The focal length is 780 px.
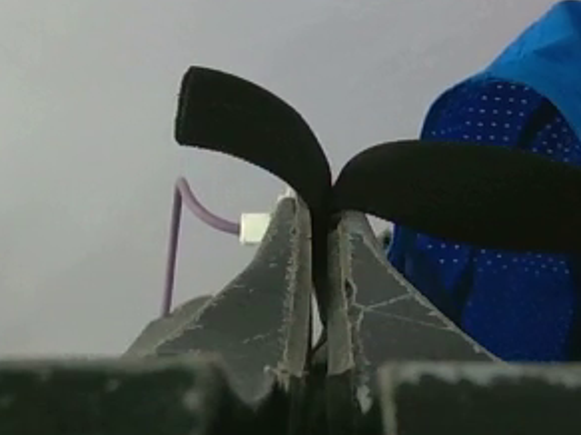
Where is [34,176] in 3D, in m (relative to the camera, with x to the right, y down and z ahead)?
(-0.282, -0.047, 0.880)

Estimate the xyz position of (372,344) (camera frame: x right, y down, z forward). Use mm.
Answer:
(8, 13, 81)

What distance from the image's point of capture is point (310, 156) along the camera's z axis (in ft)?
0.461

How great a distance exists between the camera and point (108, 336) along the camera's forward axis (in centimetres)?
93.8

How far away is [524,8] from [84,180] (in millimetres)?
512

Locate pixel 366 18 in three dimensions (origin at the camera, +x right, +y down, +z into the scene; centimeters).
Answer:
(8.0, -20.9, 80.2)

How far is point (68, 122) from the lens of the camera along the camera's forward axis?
857 millimetres

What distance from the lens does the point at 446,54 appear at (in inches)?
31.83

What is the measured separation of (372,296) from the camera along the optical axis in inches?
3.76

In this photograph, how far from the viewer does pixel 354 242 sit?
11.6cm

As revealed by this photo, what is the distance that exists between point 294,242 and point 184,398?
0.082 m

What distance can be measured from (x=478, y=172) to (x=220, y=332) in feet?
0.256

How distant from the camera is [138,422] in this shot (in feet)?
0.112

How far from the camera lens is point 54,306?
930mm

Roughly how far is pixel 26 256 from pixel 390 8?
494 mm

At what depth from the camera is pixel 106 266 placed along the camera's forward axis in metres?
0.910

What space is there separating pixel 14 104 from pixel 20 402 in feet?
2.880

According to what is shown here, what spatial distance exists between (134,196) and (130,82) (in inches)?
5.04
